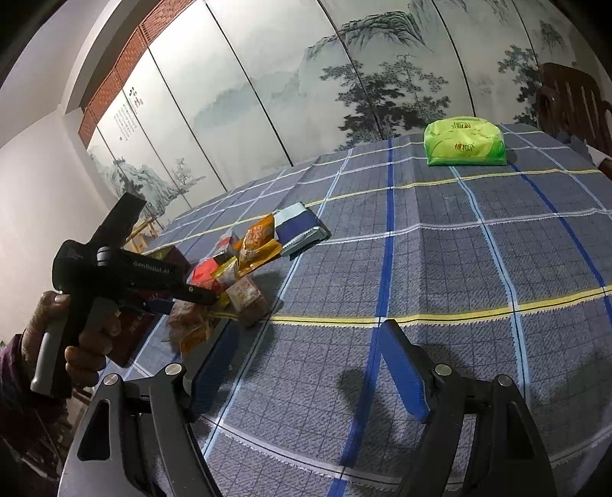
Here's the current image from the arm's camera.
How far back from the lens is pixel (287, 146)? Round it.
111 cm
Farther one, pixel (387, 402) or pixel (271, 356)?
pixel (271, 356)
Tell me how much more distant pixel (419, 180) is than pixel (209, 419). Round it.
15 cm
